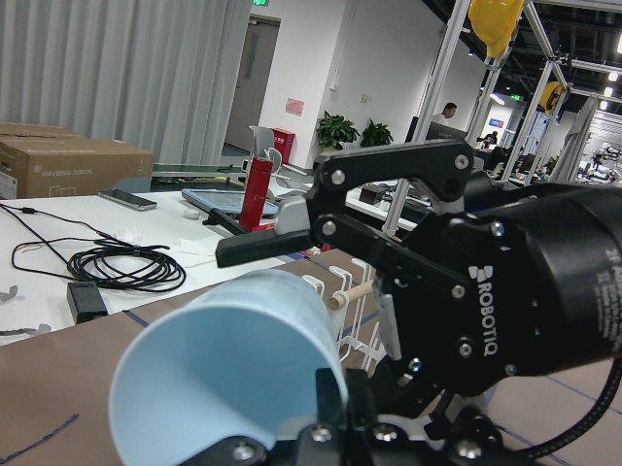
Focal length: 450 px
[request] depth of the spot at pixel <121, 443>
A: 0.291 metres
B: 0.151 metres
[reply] B
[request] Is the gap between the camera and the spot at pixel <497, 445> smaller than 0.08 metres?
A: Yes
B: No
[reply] B
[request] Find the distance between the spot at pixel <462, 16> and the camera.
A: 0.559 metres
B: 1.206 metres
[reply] B
